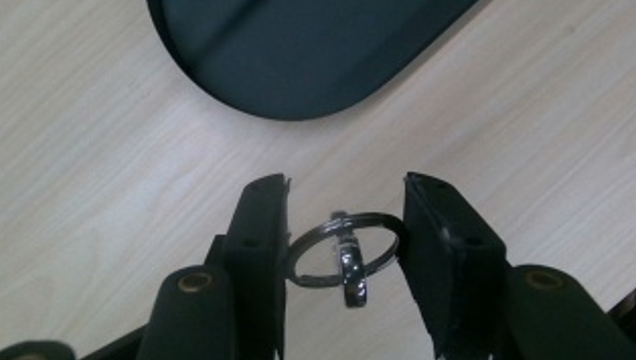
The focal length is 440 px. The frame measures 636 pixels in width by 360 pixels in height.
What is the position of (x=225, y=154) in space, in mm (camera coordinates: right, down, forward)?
(-55, -15, 261)

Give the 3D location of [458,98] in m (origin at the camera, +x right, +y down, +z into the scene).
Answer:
(0.083, -0.049, 0.264)

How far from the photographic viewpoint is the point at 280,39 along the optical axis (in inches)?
10.07

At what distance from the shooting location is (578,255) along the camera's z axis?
27.6 cm

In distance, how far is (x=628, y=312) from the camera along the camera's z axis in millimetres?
287

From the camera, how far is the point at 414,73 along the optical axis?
10.29 inches

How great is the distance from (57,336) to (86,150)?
0.12 metres

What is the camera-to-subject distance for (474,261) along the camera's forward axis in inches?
2.84

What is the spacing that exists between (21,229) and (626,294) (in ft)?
1.24

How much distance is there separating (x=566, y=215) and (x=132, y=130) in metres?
0.27

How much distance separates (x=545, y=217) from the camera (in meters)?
0.27

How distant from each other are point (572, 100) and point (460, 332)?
24.2 centimetres

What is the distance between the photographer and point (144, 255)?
0.27 metres

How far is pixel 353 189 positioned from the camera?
26.7cm

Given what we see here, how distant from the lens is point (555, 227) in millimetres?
274

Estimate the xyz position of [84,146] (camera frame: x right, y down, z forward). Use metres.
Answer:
(-0.140, -0.020, 0.257)

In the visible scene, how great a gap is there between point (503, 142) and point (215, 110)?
0.17 meters
